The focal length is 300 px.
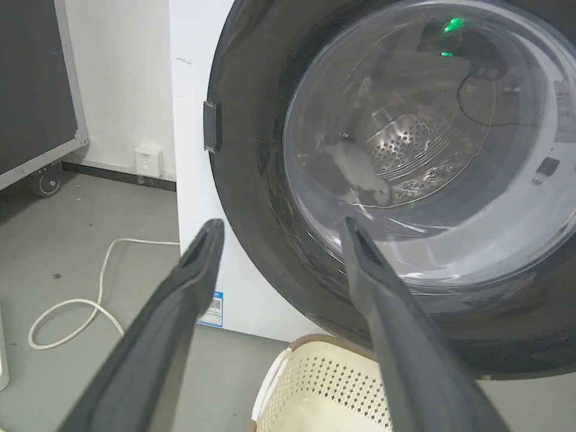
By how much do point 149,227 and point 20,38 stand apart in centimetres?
61.2

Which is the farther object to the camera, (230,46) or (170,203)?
(170,203)

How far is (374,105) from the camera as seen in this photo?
1.255 feet

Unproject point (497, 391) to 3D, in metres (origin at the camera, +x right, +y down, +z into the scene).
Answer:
(0.444, 0.373, 0.613)

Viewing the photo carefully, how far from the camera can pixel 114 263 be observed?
0.79 meters

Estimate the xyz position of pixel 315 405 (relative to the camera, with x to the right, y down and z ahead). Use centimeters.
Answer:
(5.2, 35.2, 54.7)

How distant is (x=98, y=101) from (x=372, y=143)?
3.318 ft

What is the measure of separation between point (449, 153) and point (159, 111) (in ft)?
3.01

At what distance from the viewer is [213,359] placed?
605 millimetres

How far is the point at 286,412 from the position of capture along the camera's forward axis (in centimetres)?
52.6

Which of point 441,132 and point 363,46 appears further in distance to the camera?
point 441,132

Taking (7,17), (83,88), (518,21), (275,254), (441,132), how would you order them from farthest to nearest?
(83,88) → (7,17) → (275,254) → (441,132) → (518,21)

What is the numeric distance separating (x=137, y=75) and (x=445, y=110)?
36.91 inches

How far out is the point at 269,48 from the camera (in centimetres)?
31.9

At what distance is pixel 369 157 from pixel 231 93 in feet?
0.69

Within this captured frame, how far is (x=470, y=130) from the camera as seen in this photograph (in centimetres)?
37.8

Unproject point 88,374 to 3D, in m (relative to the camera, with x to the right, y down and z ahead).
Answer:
(-0.375, 0.298, 0.542)

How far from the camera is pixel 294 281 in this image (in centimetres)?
46.5

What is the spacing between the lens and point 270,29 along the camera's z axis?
30.6cm

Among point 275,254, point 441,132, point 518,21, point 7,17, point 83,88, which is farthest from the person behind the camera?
point 83,88

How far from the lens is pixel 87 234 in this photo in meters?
0.88

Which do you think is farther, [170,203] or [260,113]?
[170,203]

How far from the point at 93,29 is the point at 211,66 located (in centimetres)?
83.1
